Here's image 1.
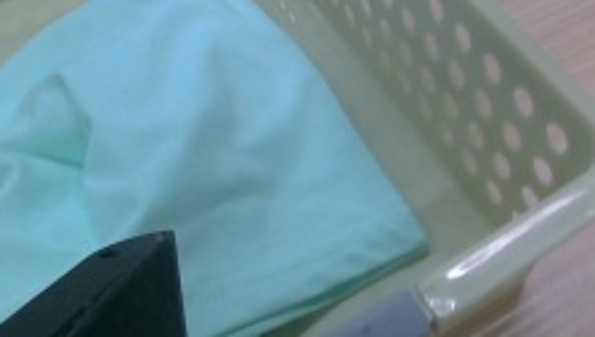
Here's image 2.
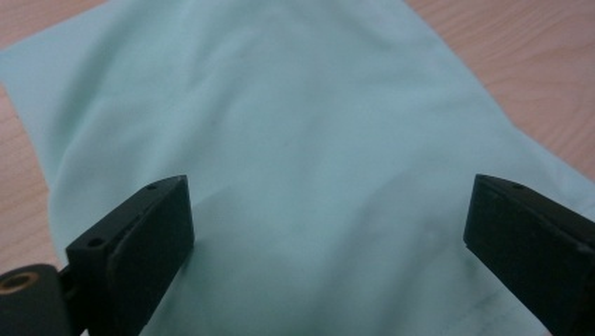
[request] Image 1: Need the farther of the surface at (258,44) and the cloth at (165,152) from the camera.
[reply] surface at (258,44)
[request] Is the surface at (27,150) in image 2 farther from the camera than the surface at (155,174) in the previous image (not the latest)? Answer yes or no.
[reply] No
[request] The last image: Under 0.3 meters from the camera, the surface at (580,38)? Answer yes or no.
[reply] Yes
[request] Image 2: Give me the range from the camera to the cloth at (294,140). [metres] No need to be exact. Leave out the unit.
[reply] 0.13
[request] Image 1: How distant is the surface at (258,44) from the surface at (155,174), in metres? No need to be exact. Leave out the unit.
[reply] 0.08
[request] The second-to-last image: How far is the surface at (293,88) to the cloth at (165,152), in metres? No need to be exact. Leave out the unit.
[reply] 0.06
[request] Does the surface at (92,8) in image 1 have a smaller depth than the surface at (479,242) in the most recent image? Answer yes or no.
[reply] No
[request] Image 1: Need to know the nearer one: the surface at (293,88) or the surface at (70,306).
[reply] surface at (70,306)
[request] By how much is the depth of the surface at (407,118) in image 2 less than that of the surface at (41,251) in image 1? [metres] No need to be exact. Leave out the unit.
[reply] 0.07
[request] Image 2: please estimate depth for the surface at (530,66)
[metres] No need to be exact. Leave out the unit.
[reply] 0.15
